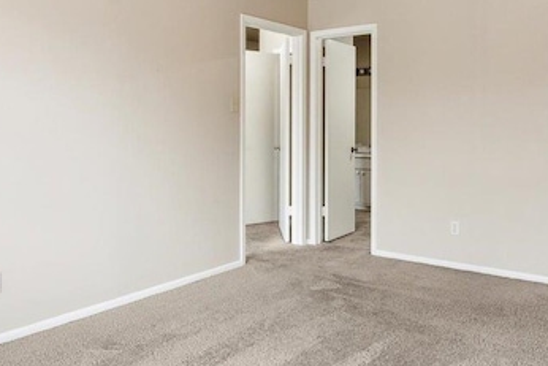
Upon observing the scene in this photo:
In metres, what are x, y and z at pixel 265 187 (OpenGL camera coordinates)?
(-0.10, -0.05, -6.57)

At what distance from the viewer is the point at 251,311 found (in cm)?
356

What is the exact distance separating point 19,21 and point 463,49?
329 centimetres

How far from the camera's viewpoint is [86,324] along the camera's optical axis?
11.2ft

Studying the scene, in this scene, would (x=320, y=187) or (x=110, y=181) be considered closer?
(x=110, y=181)

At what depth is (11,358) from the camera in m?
2.94

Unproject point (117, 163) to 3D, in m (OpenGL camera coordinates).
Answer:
(-1.05, 0.14, -3.65)

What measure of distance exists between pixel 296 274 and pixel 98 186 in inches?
67.3

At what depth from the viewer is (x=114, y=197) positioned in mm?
3649

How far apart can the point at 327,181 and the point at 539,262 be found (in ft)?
6.96

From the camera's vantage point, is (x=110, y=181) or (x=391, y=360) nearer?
(x=391, y=360)

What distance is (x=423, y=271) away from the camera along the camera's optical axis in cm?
440

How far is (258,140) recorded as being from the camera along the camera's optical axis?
6.44 m

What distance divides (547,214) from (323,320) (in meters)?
1.98

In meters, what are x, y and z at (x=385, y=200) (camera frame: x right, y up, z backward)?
(1.04, -0.15, -4.86)

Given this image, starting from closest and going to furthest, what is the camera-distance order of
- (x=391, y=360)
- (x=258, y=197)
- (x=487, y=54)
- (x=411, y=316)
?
(x=391, y=360) → (x=411, y=316) → (x=487, y=54) → (x=258, y=197)

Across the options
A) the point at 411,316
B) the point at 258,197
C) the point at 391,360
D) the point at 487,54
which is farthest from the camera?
the point at 258,197

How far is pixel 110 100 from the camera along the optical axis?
11.6ft

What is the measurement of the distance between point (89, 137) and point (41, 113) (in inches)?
13.5

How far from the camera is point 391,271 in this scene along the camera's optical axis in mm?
4414

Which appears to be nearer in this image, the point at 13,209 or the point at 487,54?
the point at 13,209

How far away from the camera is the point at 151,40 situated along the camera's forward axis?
12.3 feet

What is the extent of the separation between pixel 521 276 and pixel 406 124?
1563 mm
